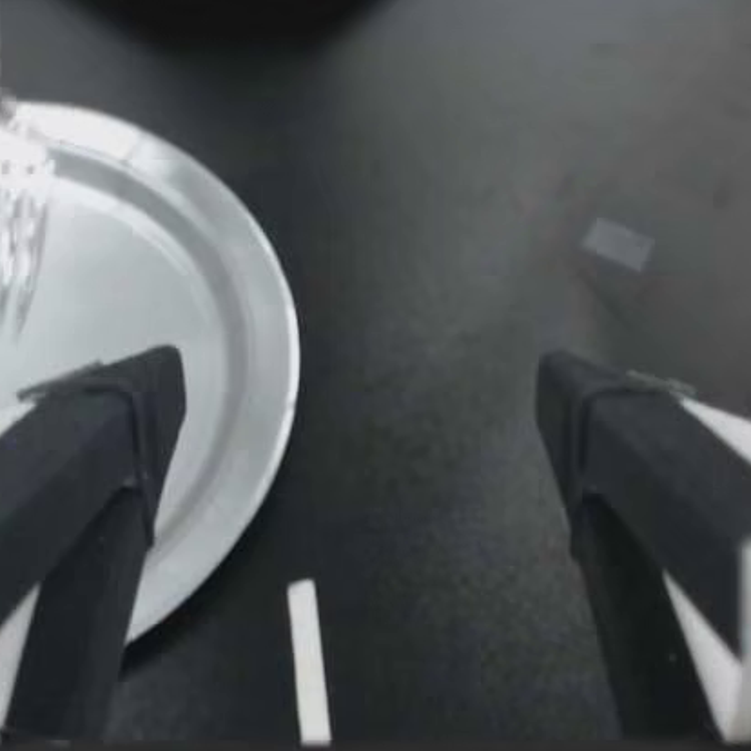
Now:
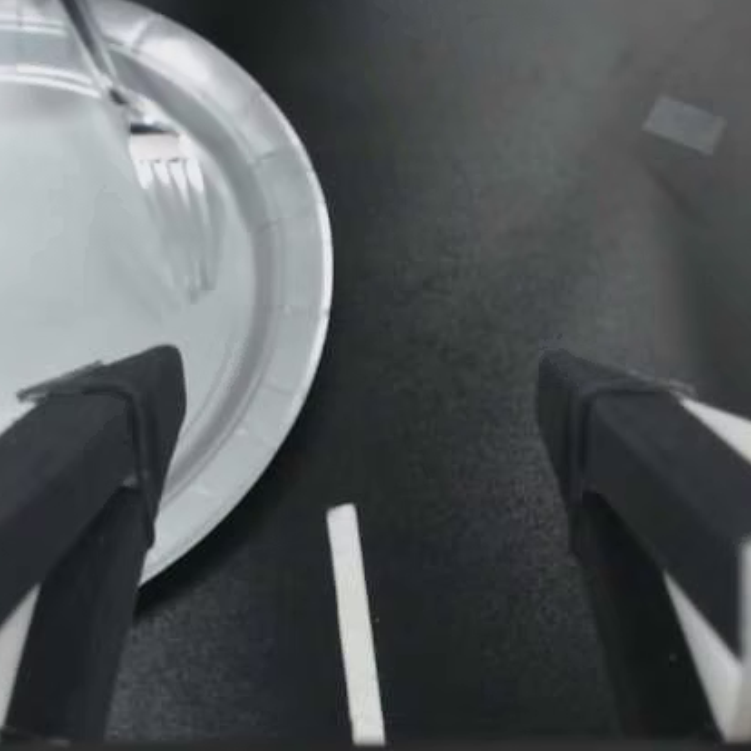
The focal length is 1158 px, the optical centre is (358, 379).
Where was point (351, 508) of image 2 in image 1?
[310, 584]
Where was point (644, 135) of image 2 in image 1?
[581, 252]
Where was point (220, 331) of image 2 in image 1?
[193, 419]
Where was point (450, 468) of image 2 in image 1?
[402, 549]
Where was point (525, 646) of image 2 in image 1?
[468, 713]
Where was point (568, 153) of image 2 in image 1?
[513, 266]
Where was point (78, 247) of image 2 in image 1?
[64, 340]
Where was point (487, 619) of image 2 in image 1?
[433, 688]
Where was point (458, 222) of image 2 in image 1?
[412, 325]
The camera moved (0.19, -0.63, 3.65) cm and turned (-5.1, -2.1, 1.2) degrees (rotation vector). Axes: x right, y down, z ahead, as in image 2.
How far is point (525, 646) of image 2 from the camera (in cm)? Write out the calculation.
Match in image 1: (468, 713)
Lens distortion: small
Corrected for the turn = (468, 713) rotated by (5.1, 2.1, -1.2) degrees = (514, 602)
Shift in y = 602 - 646 = -44 px
Pixels from centre = 602 - 379 = 223 px
Depth = (focal length * move down - pixels from centre * move ahead) / shift = (1158 * (-0.63) - 223 * 3.65) / (-44) = (-729.54 - 813.95) / (-44) = -1543.49 / (-44) = 35.1 cm
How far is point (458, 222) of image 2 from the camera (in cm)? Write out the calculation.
Match in image 1: (412, 325)
Lens distortion: small
Corrected for the turn = (412, 325) rotated by (5.1, 2.1, -1.2) degrees = (453, 219)
Shift in x = 453 - 458 = -5 px, too small to triangulate
Depth by eye ~ 41.6 cm
